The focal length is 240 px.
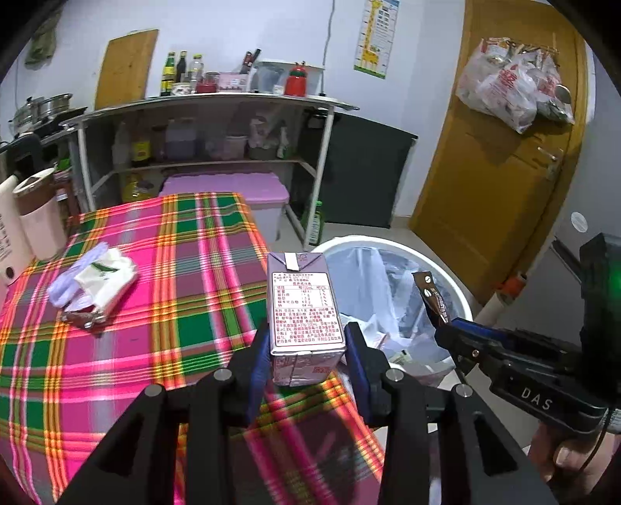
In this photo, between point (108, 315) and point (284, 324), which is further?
point (108, 315)

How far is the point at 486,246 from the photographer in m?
1.042

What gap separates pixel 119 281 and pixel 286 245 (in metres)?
1.019

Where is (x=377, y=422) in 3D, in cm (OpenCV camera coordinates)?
(2.3, 5.1, 6.4)

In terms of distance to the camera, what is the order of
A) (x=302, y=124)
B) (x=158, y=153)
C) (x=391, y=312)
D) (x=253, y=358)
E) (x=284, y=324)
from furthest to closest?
(x=302, y=124), (x=158, y=153), (x=391, y=312), (x=284, y=324), (x=253, y=358)

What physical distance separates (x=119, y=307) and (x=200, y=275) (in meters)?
0.106

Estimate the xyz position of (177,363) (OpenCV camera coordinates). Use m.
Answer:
(-0.113, 0.084, 0.175)

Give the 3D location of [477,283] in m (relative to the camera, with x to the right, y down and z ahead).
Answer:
(0.984, 0.096, 1.118)

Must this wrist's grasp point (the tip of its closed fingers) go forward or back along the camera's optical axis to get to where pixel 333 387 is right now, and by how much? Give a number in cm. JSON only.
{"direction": "forward", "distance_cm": 5.5}

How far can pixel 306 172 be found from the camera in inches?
45.62

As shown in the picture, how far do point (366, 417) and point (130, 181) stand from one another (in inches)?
54.47

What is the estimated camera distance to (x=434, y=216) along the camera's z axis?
55.02 inches

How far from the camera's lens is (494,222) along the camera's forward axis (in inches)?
38.33

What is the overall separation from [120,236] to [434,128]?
1.658 meters

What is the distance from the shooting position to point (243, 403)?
6.8cm

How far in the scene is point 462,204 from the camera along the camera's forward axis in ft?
3.837

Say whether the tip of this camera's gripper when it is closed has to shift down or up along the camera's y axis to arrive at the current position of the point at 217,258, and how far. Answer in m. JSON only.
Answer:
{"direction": "up", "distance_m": 0.046}

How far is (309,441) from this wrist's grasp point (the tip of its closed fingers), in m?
0.098

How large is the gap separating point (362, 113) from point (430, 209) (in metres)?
0.763

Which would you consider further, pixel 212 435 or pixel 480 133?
pixel 480 133

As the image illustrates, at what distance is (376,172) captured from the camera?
130.7 centimetres

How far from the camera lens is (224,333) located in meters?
0.210

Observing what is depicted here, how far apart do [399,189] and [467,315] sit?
4.456ft

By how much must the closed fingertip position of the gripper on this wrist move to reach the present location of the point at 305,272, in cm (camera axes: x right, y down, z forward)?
(-0.1, -3.2, 0.8)

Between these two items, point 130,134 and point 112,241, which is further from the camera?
point 130,134

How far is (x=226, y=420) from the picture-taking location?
0.062 m

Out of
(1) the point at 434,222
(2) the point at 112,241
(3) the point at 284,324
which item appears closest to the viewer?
(3) the point at 284,324
